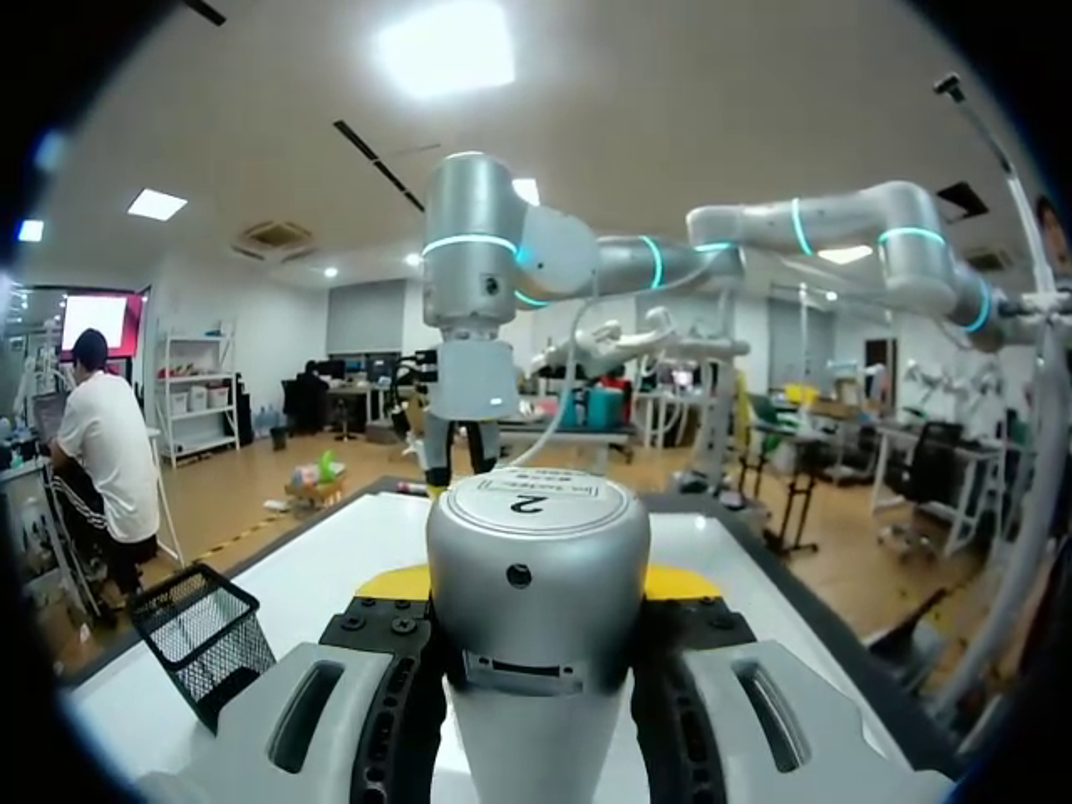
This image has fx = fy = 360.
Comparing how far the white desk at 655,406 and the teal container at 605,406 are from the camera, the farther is the white desk.
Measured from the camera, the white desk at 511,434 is 144.5 centimeters away.
